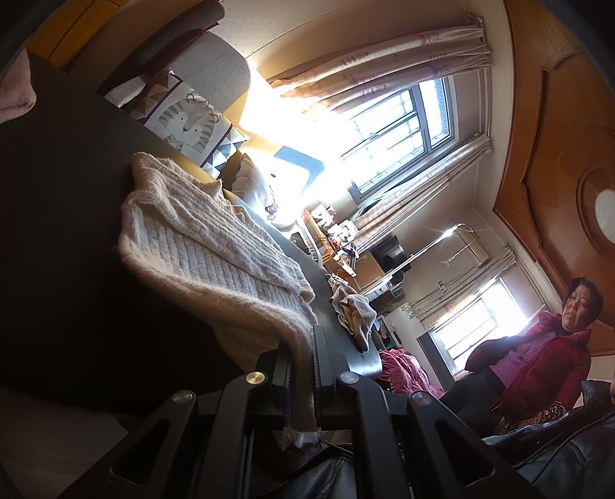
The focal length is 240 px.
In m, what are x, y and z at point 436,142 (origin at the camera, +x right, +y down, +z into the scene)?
(1.453, -1.380, 2.002)

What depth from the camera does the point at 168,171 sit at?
0.296 meters

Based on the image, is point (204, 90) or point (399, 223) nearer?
point (204, 90)

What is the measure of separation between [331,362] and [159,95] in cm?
101.2

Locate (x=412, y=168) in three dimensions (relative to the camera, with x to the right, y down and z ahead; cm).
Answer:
(112.9, -103.6, 208.8)

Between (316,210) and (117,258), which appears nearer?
(117,258)

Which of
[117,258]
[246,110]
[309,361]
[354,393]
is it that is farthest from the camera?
[246,110]

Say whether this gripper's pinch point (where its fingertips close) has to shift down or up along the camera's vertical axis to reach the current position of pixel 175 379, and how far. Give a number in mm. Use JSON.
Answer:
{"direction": "down", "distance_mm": 71}

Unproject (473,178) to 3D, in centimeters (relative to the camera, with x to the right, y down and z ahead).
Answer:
(242.2, -128.8, 252.8)

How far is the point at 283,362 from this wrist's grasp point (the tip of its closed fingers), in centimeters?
3.8

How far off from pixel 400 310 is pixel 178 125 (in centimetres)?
345.6

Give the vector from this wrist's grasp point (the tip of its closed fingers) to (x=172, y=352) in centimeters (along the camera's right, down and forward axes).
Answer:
(-13.2, 4.9, 7.3)

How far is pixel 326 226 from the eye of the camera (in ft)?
6.244

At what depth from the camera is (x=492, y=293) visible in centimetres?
277.6

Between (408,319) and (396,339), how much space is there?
37.7 centimetres

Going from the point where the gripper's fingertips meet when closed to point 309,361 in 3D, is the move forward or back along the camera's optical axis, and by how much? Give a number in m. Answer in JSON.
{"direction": "back", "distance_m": 0.028}

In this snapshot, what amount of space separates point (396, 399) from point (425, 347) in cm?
353.9

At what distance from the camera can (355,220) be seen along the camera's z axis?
2.215 m

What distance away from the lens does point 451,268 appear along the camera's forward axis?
3126 mm

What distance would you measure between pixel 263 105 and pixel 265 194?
46.2 cm

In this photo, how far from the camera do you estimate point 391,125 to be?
1.695 metres

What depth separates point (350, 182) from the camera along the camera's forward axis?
1992 mm

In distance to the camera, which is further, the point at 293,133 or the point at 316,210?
the point at 316,210

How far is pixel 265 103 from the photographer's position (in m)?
0.938

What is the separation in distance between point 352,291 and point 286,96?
1126mm

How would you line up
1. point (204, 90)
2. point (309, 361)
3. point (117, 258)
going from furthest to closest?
1. point (204, 90)
2. point (117, 258)
3. point (309, 361)

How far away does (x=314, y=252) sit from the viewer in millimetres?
1315
